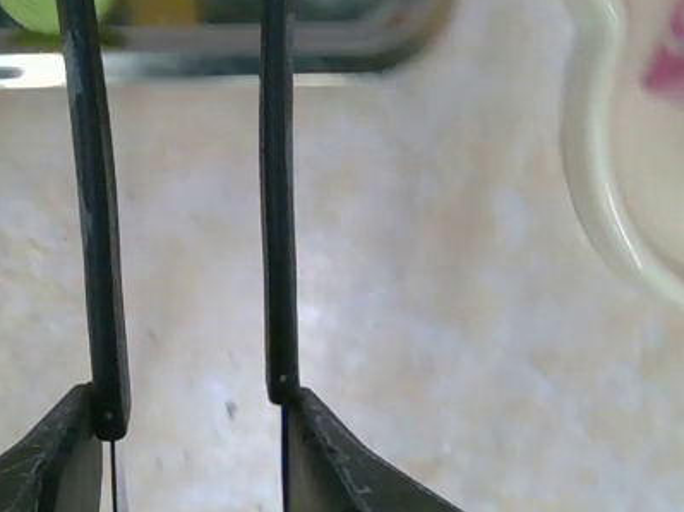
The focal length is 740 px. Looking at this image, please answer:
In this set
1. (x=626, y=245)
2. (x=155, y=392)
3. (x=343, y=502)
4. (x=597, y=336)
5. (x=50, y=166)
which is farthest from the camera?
(x=597, y=336)

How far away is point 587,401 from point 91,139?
0.26 m

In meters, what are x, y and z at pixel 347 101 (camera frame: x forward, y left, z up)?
(0.286, -0.001, 0.058)

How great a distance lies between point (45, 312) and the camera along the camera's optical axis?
0.887ft

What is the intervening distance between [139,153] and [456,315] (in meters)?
0.14

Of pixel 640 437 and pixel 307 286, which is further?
pixel 640 437

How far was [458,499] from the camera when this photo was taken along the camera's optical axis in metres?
0.32

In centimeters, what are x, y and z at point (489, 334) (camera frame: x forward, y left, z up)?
(31.4, -5.8, -3.3)

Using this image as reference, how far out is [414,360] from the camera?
30.8cm

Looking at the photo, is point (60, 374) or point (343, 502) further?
point (60, 374)

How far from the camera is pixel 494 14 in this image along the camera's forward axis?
0.29 metres

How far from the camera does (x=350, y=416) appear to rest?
12.04 inches

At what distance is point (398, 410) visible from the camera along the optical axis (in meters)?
0.31

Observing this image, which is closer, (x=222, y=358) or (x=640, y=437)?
(x=222, y=358)

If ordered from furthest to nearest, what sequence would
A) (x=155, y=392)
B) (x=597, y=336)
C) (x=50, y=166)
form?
(x=597, y=336)
(x=155, y=392)
(x=50, y=166)

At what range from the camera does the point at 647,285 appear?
315 mm

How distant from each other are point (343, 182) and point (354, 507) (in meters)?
0.21

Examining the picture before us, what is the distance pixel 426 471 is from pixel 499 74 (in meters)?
0.16

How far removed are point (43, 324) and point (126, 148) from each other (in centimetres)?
7.5

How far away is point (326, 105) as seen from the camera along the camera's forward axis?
0.933 ft

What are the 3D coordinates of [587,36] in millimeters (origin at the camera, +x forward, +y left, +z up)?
(299, -89, 81)

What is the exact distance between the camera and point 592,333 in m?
0.33

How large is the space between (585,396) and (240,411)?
5.73 inches
